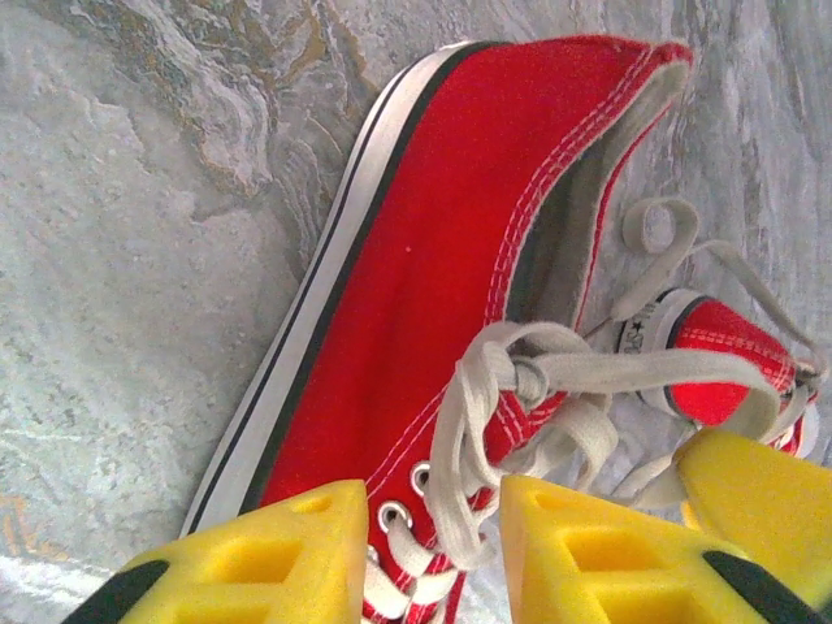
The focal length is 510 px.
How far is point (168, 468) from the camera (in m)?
0.134
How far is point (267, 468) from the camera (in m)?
0.131
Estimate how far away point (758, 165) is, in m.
0.340
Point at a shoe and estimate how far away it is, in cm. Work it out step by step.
Position in the image: (492, 148)
Edge pixels: (369, 549), (602, 36)
Size in the image = sqrt((602 - 369)^2 + (549 - 36)^2) = 563 px
Real size: about 13.4 cm
Distance = focal length * real size / size in the image = 510 * 13.4 / 563 = 12.1 cm
